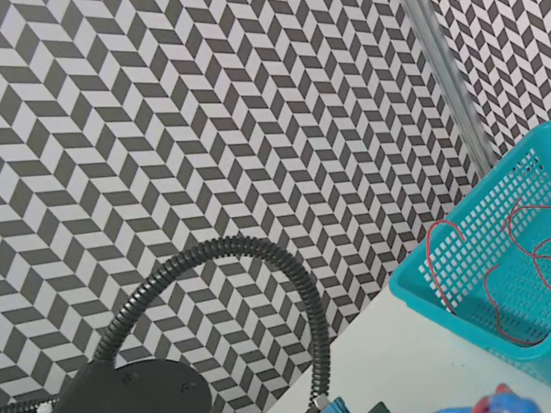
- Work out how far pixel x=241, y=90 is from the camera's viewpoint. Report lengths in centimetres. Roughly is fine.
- 78 cm.
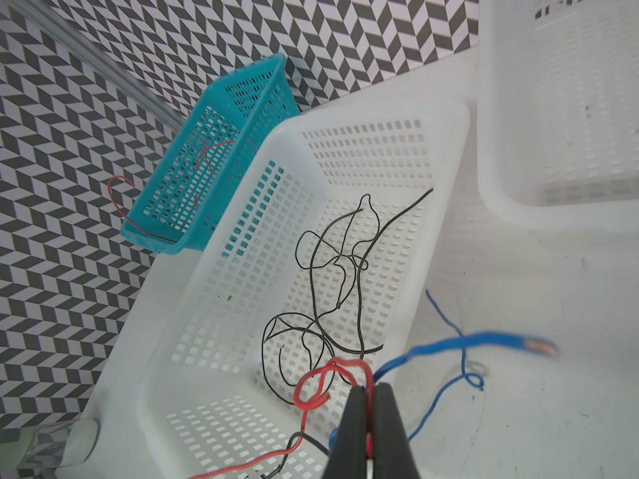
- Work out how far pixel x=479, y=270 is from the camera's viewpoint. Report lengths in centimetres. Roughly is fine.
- 24 cm.
